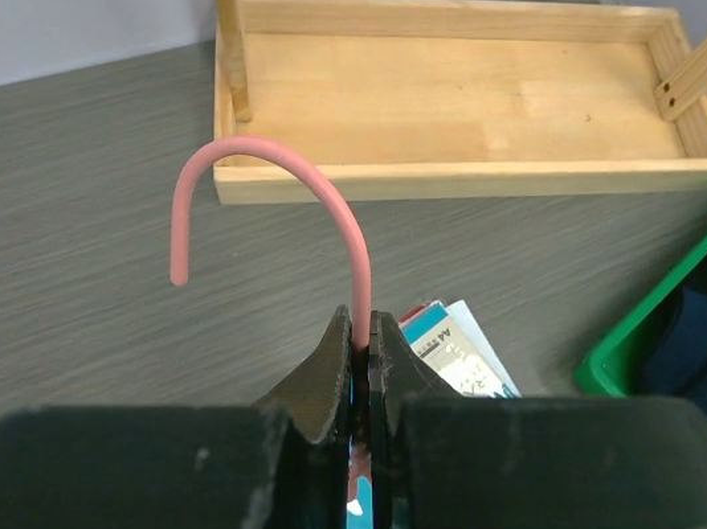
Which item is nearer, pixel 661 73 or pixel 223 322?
pixel 223 322

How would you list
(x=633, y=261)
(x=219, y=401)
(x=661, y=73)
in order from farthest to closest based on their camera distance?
(x=661, y=73) → (x=633, y=261) → (x=219, y=401)

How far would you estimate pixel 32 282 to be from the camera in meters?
0.488

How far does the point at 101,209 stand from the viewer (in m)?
0.519

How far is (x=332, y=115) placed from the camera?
1.898 feet

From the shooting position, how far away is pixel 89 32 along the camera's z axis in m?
0.544

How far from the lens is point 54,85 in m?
0.564

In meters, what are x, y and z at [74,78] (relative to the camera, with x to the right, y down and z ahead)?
(-0.302, -0.202, 0.569)

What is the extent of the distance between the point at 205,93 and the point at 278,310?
26.2cm

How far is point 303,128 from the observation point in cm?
56.8

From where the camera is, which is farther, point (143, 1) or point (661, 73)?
point (661, 73)

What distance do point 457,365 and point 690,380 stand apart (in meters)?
0.216

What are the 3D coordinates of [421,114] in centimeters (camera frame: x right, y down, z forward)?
(7.9, -17.3, 59.2)

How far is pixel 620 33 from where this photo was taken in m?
0.649

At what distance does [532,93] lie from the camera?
2.034 ft

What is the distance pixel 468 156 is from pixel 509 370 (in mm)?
239

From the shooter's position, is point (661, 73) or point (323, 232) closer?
point (323, 232)

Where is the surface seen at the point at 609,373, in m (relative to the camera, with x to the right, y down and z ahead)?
(0.256, 0.109, 0.507)

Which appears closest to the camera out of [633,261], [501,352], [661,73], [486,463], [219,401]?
[486,463]

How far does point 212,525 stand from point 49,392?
1.660 feet

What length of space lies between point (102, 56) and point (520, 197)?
1.601 feet

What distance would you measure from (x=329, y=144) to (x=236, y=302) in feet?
0.647

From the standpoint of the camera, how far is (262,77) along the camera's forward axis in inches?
23.08
